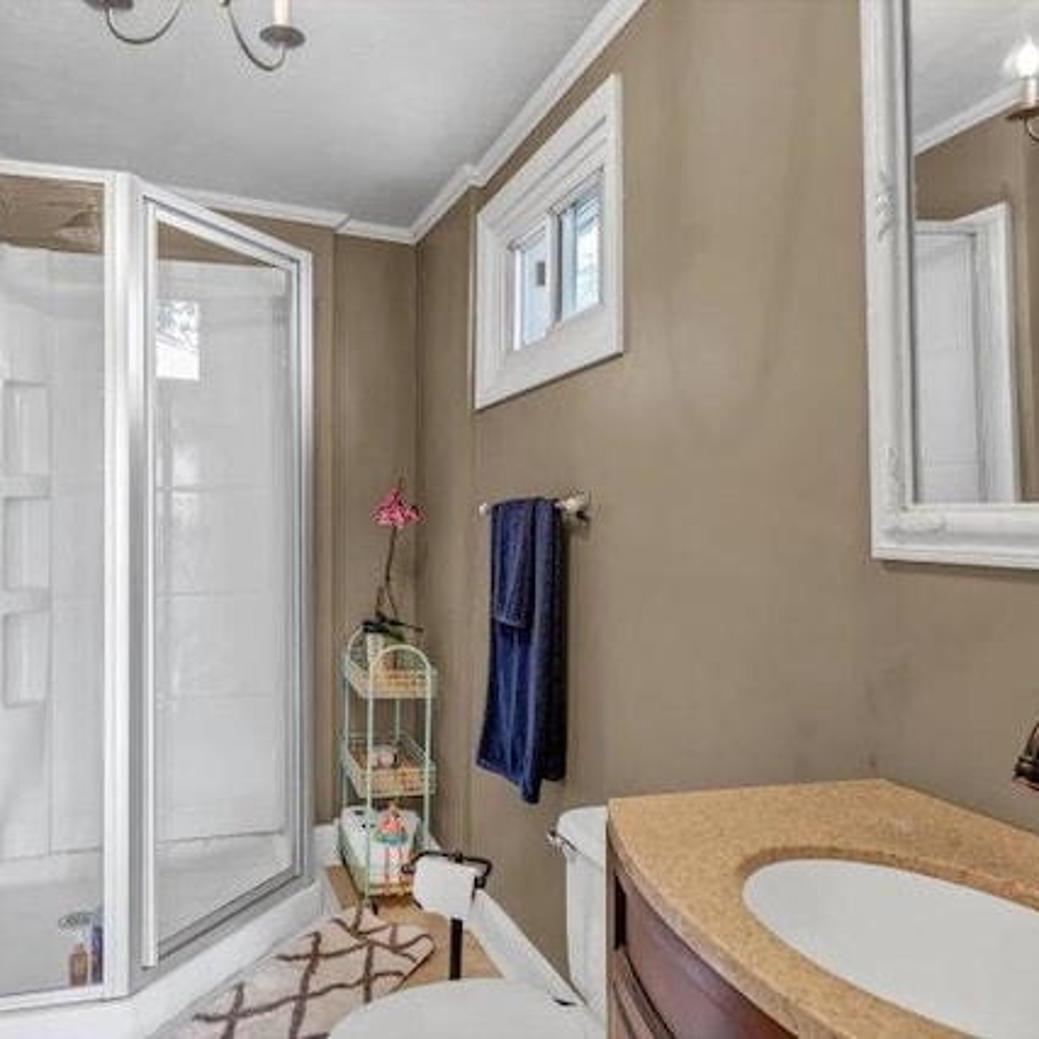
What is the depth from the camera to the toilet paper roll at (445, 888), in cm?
161.4
